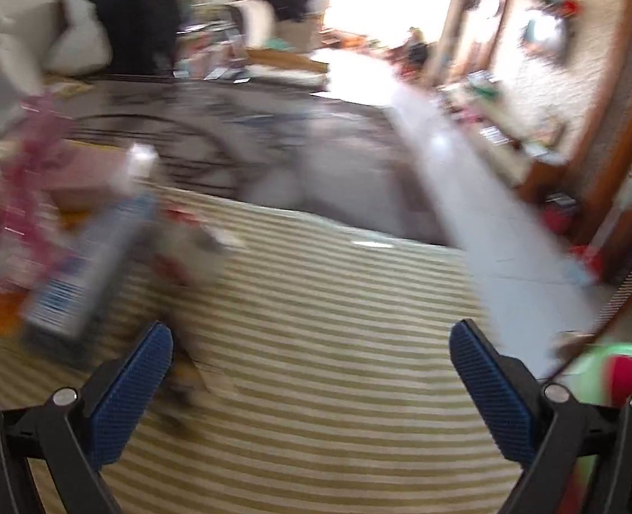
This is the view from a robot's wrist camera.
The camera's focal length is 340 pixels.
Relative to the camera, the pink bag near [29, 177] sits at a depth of 18.0 centimeters.
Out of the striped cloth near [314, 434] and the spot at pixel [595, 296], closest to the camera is the striped cloth near [314, 434].
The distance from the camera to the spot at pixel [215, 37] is 136.1 centimeters.
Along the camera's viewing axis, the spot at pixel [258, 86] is 65.2 centimeters out.
